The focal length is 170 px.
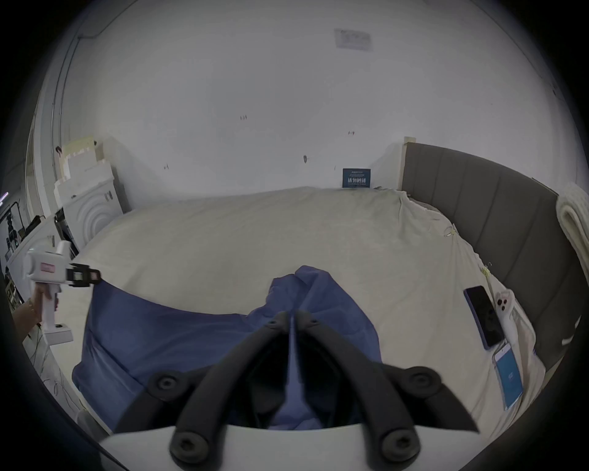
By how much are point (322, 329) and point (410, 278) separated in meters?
0.368

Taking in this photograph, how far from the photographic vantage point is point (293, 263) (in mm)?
430

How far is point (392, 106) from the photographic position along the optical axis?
0.728 metres

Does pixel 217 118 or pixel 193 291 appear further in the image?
pixel 217 118

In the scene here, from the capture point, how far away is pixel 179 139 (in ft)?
2.861

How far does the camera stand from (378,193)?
2.716ft

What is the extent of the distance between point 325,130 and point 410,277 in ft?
2.829

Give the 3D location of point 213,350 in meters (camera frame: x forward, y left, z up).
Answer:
(0.236, 0.139, -0.195)

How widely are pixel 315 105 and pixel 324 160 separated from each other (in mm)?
324

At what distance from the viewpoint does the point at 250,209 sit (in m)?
0.752

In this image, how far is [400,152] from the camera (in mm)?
868

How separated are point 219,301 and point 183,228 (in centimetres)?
46.4

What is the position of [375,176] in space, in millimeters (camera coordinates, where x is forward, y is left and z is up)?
(964, -501, 366)

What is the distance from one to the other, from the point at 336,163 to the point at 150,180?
137.4 cm

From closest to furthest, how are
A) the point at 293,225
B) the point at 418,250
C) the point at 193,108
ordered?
the point at 418,250, the point at 293,225, the point at 193,108

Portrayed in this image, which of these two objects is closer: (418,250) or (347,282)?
(347,282)

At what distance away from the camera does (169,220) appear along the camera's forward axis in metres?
0.731

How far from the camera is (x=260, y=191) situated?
3.461 feet

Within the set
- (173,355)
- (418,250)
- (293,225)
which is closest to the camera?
(173,355)

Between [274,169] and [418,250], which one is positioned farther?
[274,169]

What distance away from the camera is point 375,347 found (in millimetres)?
229

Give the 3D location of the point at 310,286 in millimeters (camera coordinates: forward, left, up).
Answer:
(339, -32, -101)

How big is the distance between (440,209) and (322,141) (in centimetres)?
70.0
